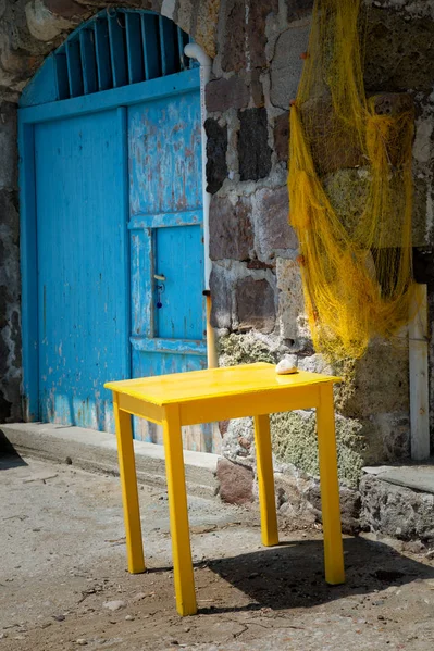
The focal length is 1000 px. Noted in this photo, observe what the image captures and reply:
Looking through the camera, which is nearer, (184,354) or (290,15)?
(290,15)

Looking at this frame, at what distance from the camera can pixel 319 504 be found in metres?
4.19

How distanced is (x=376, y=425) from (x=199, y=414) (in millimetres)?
1022

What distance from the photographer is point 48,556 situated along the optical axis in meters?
4.10

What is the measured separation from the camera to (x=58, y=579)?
3802 mm

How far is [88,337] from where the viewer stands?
600 cm

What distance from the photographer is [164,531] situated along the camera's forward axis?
436 cm

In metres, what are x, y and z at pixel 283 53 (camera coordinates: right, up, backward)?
(0.28, 1.16, -4.28)

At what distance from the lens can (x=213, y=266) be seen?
4.76 m

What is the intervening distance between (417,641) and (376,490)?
0.94 metres

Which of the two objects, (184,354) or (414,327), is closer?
(414,327)

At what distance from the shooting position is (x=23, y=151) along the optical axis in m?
6.31

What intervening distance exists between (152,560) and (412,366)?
51.6 inches

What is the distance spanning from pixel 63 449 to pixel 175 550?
2.62 meters

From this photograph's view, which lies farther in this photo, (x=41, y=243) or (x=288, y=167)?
(x=41, y=243)

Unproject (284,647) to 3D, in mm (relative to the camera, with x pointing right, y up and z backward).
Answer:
(202, -965, -3004)

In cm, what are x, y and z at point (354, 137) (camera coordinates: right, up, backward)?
(54, 75, -397)

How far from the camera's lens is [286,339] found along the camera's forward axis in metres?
4.36

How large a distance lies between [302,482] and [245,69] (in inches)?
72.7

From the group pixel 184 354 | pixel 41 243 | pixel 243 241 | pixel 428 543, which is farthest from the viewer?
pixel 41 243

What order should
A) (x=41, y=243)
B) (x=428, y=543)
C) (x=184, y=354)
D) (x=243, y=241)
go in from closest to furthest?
1. (x=428, y=543)
2. (x=243, y=241)
3. (x=184, y=354)
4. (x=41, y=243)

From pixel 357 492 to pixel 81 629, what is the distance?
1.30 metres

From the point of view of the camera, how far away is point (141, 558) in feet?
12.6
